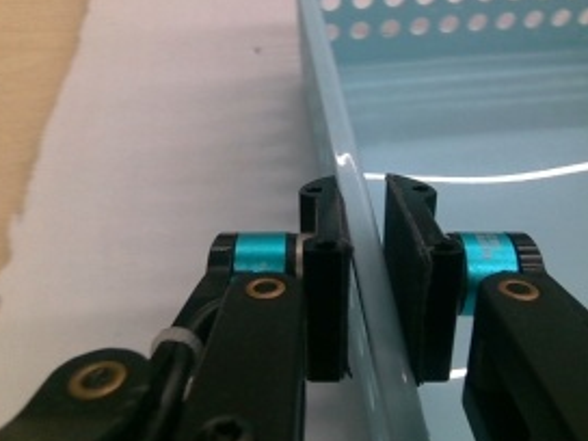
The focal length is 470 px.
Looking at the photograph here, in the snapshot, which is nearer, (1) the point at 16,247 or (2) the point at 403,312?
(2) the point at 403,312

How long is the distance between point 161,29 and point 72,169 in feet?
0.355

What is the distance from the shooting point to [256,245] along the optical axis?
0.088m

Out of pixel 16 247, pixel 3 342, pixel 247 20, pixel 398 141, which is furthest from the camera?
pixel 247 20

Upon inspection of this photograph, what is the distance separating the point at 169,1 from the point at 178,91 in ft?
0.281

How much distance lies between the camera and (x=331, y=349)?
8.6 centimetres

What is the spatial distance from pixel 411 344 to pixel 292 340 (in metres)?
0.031

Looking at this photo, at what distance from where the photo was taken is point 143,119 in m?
0.232

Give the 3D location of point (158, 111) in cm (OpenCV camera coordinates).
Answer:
(-6.7, -5.4, 23.6)

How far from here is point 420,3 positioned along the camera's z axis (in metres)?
0.224

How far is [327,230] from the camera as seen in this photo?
8.6 centimetres

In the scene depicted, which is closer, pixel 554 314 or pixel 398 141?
pixel 554 314

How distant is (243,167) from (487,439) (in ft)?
0.533

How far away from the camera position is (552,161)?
0.687 ft

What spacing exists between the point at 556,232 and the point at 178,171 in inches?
6.51

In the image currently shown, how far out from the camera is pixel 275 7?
284 mm

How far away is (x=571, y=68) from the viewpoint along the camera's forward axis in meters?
0.243

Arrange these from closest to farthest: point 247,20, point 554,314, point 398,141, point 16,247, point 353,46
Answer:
point 554,314 < point 16,247 < point 398,141 < point 353,46 < point 247,20

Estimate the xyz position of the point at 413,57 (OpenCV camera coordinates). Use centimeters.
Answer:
(6.5, -8.8, 24.6)

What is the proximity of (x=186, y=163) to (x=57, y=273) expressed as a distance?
7.0 cm

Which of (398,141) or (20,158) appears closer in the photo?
(398,141)

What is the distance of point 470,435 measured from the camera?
0.144 m

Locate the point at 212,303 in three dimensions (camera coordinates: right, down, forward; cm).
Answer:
(-1.3, 1.4, 8.0)
